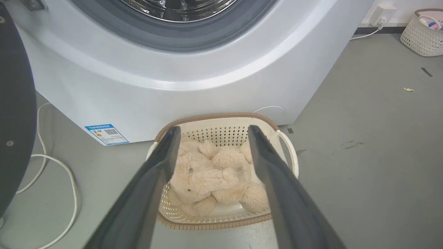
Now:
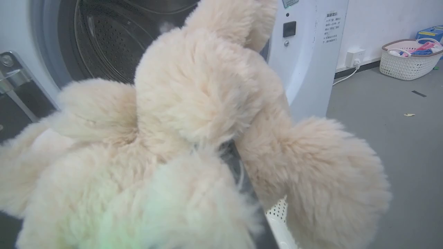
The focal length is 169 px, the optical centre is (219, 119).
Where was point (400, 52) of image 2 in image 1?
[431, 23]
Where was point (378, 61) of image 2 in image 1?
[403, 27]
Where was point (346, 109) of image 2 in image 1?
[351, 69]
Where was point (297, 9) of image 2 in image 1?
out of view
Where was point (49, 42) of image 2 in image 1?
out of view
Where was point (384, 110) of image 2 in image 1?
[387, 79]
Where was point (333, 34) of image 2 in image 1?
out of view
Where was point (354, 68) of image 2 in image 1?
[376, 28]
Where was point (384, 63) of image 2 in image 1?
[408, 30]
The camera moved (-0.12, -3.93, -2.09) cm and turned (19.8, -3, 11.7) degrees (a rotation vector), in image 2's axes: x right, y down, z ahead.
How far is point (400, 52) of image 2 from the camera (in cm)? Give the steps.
In image 1: (431, 23)
Lens distortion: too large to triangulate
Estimated depth ~ 86.3 cm
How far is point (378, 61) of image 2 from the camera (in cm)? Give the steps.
In image 1: (403, 27)
Lens distortion: too large to triangulate
Estimated depth ~ 103.4 cm
